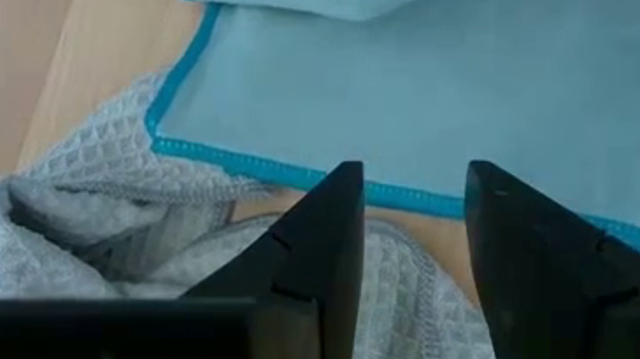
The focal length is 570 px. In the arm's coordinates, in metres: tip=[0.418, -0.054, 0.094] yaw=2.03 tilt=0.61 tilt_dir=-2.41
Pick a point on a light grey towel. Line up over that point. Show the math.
Light grey towel: pixel (99, 226)
Going straight down, the gripper lands at: (438, 215)
Offset right in the picture ≈ -0.119 m
Offset up in the picture ≈ -0.005 m
Picture right, in the arm's axes = (cos(yaw), sin(yaw)) = (cos(2.03), sin(2.03)) = (-0.443, 0.896)
Picture up, in the arm's axes = (-sin(yaw), cos(yaw)) = (-0.896, -0.443)
Move = offset right * picture right + offset up * picture up = -0.119 * (-0.443, 0.896) + (-0.005) * (-0.896, -0.443) = (0.057, -0.104) m
New position = tip + move = (0.418, -0.054) + (0.057, -0.104) = (0.475, -0.158) m
Distance to move = sqrt(0.057^2 + (-0.104)^2) = 0.119 m
Lined up before moving (within 0.02 m)? 0.119 >= 0.02, so no
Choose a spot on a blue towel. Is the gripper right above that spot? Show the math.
Blue towel: pixel (453, 16)
Going straight down, the gripper lands at: (438, 215)
Offset right in the picture ≈ 0.008 m
Offset up in the picture ≈ 0.074 m
Picture right, in the arm's axes = (cos(yaw), sin(yaw)) = (cos(2.03), sin(2.03)) = (-0.443, 0.896)
Picture up, in the arm's axes = (-sin(yaw), cos(yaw)) = (-0.896, -0.443)
Move = offset right * picture right + offset up * picture up = 0.008 * (-0.443, 0.896) + 0.074 * (-0.896, -0.443) = (-0.070, -0.026) m
New position = tip + move = (0.418, -0.054) + (-0.070, -0.026) = (0.348, -0.080) m
Distance to move = sqrt((-0.070)^2 + (-0.026)^2) = 0.075 m
Lined up (within 0.02 m)? 0.075 >= 0.02, so no
